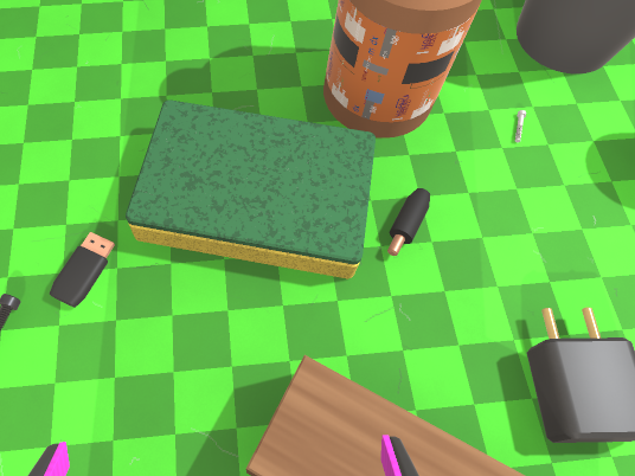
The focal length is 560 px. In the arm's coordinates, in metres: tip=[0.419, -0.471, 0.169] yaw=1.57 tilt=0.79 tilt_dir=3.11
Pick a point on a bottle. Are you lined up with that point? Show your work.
Bottle: at (402, 23)
Spot straight below the gripper: (236, 472)
Error right in the picture: about 0.075 m
Error up in the picture: about 0.174 m
Picture right, in the arm's axes = (cos(yaw), sin(yaw)) = (cos(1.57), sin(1.57)) = (0.001, 1.000)
Picture up, in the arm's axes = (-sin(yaw), cos(yaw)) = (-1.000, 0.001)
Move = error right * picture right + error up * picture up = 0.075 * (0.001, 1.000) + 0.174 * (-1.000, 0.001) = (-0.174, 0.075) m
Target = tip + move = (0.419, -0.471) + (-0.174, 0.075) = (0.245, -0.396) m
Distance to move = sqrt((-0.174)^2 + 0.075^2) = 0.189 m
Lined up (within 0.02 m)? 0.189 >= 0.02, so no
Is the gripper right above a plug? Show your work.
Plug: at (82, 270)
Spot straight below the gripper: (236, 472)
Error right in the picture: about -0.075 m
Error up in the picture: about 0.091 m
Picture right, in the arm's axes = (cos(yaw), sin(yaw)) = (cos(1.57), sin(1.57)) = (0.001, 1.000)
Picture up, in the arm's axes = (-sin(yaw), cos(yaw)) = (-1.000, 0.001)
Move = error right * picture right + error up * picture up = -0.075 * (0.001, 1.000) + 0.091 * (-1.000, 0.001) = (-0.091, -0.075) m
Target = tip + move = (0.419, -0.471) + (-0.091, -0.075) = (0.328, -0.546) m
Distance to move = sqrt((-0.091)^2 + (-0.075)^2) = 0.118 m
Lined up (within 0.02 m)? 0.118 >= 0.02, so no
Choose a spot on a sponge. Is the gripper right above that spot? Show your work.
Sponge: at (255, 188)
Spot straight below the gripper: (236, 472)
Error right in the picture: about 0.010 m
Error up in the picture: about 0.125 m
Picture right, in the arm's axes = (cos(yaw), sin(yaw)) = (cos(1.57), sin(1.57)) = (0.001, 1.000)
Picture up, in the arm's axes = (-sin(yaw), cos(yaw)) = (-1.000, 0.001)
Move = error right * picture right + error up * picture up = 0.010 * (0.001, 1.000) + 0.125 * (-1.000, 0.001) = (-0.125, 0.010) m
Target = tip + move = (0.419, -0.471) + (-0.125, 0.010) = (0.294, -0.461) m
Distance to move = sqrt((-0.125)^2 + 0.010^2) = 0.125 m
Lined up (within 0.02 m)? 0.125 >= 0.02, so no
